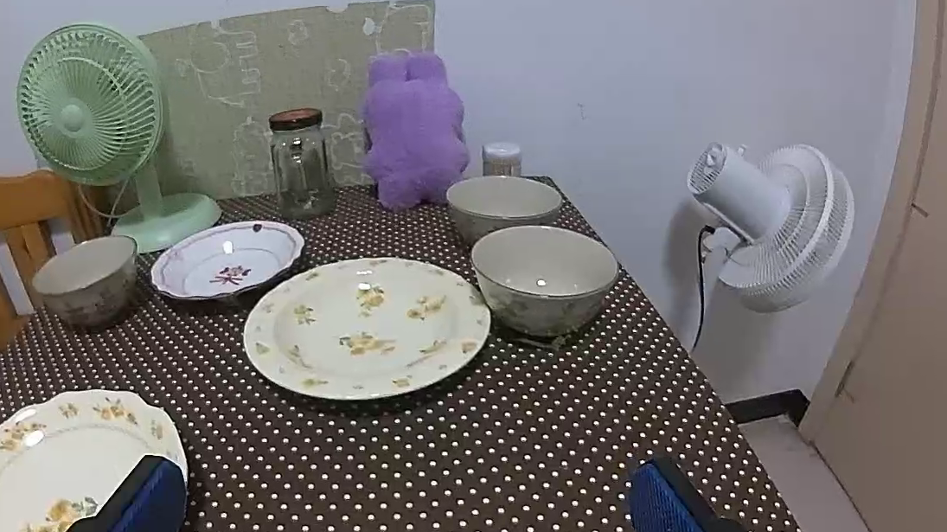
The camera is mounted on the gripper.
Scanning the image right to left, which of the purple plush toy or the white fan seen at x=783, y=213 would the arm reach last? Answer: The purple plush toy
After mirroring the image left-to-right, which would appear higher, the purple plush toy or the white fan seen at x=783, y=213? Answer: The purple plush toy
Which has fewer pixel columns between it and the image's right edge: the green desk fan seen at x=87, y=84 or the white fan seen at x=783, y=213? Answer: The white fan
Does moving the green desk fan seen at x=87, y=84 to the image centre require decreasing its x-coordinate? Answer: No
